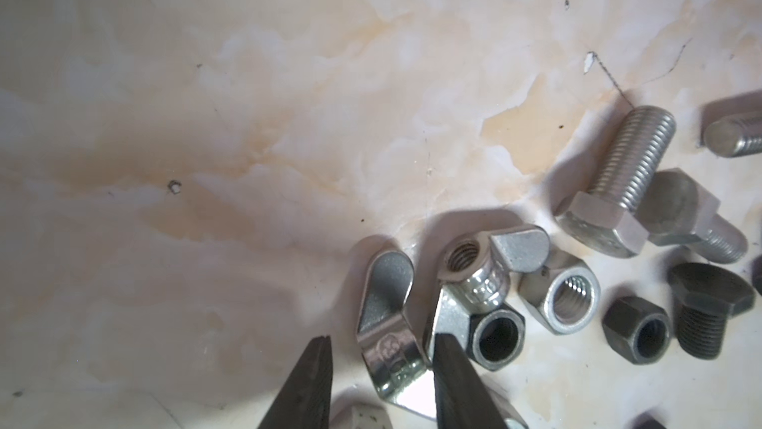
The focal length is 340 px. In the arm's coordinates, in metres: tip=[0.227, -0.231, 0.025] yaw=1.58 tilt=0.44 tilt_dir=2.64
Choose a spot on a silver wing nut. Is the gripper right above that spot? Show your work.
Silver wing nut: pixel (391, 337)
Going straight down, the gripper lands at: (371, 348)
Error right in the picture ≈ 0.007 m
Error up in the picture ≈ 0.002 m
Picture right, in the arm's axes = (cos(yaw), sin(yaw)) = (cos(1.58), sin(1.58)) = (-0.009, 1.000)
Picture up, in the arm's axes = (-sin(yaw), cos(yaw)) = (-1.000, -0.009)
Move = error right × picture right + error up × picture up = 0.007 × (-0.009, 1.000) + 0.002 × (-1.000, -0.009) = (-0.002, 0.007) m
Target = tip + move = (0.227, -0.231) + (-0.002, 0.007) = (0.225, -0.224) m
Length of the move = √((-0.002)² + 0.007²) = 0.007 m
Lined up (within 0.02 m)? 0.007 < 0.02, so yes
